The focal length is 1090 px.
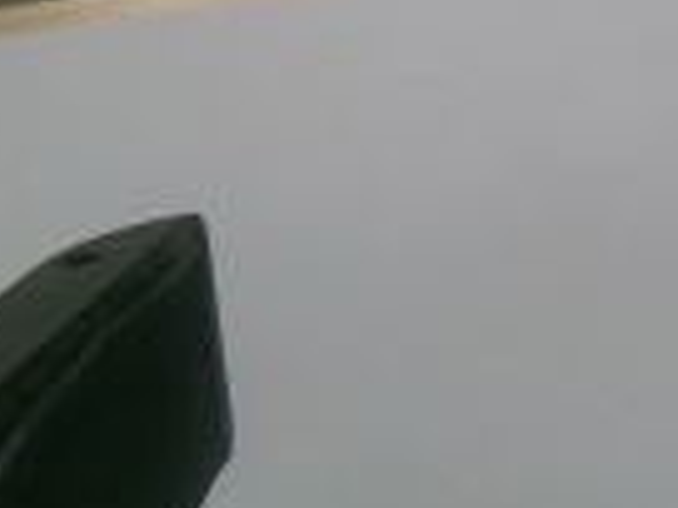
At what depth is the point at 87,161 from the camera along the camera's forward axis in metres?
0.363

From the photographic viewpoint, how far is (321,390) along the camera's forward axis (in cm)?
26.1

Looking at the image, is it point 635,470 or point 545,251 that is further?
point 545,251

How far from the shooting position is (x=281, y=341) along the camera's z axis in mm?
278

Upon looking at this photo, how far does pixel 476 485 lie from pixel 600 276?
0.079 meters

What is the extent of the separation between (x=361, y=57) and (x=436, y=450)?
20.9 cm

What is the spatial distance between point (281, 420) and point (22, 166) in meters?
0.152

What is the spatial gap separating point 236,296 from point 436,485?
0.088 m

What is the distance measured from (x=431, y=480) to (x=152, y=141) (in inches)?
7.01

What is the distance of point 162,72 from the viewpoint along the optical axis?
0.414 meters

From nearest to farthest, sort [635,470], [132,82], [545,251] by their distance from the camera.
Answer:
[635,470]
[545,251]
[132,82]

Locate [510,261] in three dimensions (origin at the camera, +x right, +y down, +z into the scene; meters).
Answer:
(0.047, 0.002, 0.294)

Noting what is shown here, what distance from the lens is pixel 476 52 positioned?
1.338 ft

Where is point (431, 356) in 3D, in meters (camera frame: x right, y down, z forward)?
(0.023, 0.025, 0.265)

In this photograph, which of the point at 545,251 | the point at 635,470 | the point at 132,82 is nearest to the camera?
the point at 635,470

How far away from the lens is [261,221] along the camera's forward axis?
32.3 centimetres

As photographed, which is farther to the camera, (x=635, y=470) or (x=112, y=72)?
(x=112, y=72)

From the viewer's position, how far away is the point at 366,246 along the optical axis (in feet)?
1.010

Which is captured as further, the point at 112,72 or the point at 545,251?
the point at 112,72

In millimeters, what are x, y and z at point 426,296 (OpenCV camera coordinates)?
(23, 11, 286)

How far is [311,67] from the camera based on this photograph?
40.8 centimetres

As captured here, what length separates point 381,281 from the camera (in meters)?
0.294

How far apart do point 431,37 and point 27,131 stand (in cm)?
14.5
